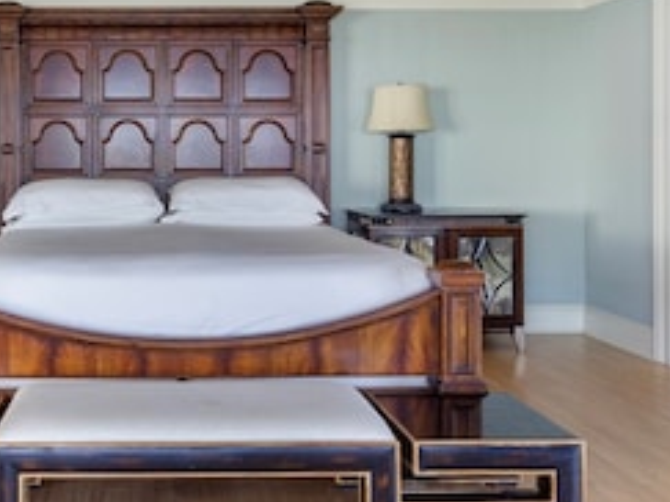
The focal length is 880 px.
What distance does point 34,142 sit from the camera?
4821 mm

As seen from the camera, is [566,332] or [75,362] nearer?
[75,362]

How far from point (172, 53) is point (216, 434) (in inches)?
119

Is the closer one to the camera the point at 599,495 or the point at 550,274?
the point at 599,495

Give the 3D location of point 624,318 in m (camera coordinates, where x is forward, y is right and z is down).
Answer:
(5.37, 1.55, 0.34)

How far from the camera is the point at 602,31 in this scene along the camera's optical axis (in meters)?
5.44

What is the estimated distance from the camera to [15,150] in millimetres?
4741

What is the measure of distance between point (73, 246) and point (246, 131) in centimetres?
197

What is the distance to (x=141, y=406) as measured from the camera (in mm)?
2500

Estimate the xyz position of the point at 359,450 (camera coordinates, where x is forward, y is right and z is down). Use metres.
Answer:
(2.51, 0.05, 0.53)

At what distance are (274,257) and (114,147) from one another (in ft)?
6.99

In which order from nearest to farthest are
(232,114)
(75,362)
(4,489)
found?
(4,489)
(75,362)
(232,114)

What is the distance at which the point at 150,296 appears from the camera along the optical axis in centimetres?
295

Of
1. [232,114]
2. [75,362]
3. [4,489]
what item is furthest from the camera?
[232,114]

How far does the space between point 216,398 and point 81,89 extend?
2.84 meters

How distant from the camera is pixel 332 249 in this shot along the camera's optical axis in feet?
11.3

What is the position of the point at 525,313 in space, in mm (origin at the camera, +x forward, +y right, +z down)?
(5563, 1066, 338)

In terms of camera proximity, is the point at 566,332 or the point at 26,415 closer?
the point at 26,415

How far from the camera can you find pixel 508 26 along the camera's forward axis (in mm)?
5518

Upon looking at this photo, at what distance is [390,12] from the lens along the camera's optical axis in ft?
17.5

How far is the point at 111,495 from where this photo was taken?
2789mm

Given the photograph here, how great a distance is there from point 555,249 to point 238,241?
107 inches

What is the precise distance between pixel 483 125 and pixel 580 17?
0.88 meters
